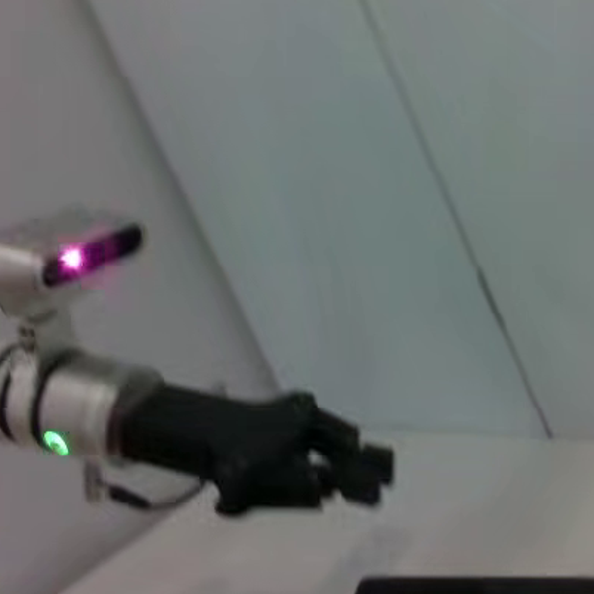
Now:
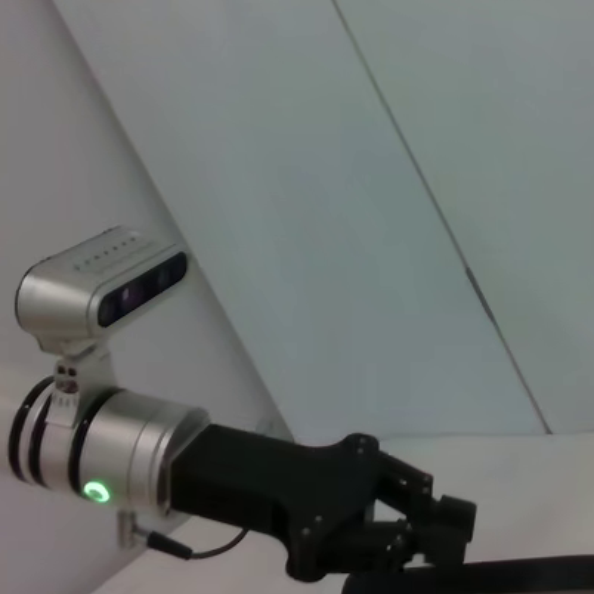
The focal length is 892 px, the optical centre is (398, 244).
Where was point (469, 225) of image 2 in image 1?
[483, 229]
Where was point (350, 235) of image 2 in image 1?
[365, 231]
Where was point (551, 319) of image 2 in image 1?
[559, 325]
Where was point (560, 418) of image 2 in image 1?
[562, 419]
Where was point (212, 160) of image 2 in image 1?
[230, 148]
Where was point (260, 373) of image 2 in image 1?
[267, 355]
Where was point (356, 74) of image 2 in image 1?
[380, 76]
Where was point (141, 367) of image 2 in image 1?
[150, 345]
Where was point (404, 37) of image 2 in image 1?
[429, 44]
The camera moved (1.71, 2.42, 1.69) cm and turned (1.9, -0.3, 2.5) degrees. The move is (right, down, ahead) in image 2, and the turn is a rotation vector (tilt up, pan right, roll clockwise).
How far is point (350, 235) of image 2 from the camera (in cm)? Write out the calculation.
Match in image 1: (365, 231)
Lens distortion: small
Corrected for the turn = (365, 231) rotated by (-1.9, 0.3, -2.5) degrees = (370, 262)
Disparity in y = 262 - 235 = 27 px
Pixels from centre = 262 - 244 = 18 px
Depth = (focal length * move down - pixels from centre * move ahead) / disparity = (892 * 2.42 - 18 * 1.69) / 27 = (2158.64 - 30.42) / 27 = 2128.22 / 27 = 78.8 cm
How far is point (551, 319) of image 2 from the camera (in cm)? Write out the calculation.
Match in image 1: (559, 325)
Lens distortion: small
Corrected for the turn = (559, 325) rotated by (-1.9, 0.3, -2.5) degrees = (568, 348)
Disparity in y = 348 - 319 = 29 px
Pixels from centre = 348 - 244 = 104 px
Depth = (focal length * move down - pixels from centre * move ahead) / disparity = (892 * 2.42 - 104 * 1.69) / 29 = (2158.64 - 175.76) / 29 = 1982.88 / 29 = 68.4 cm
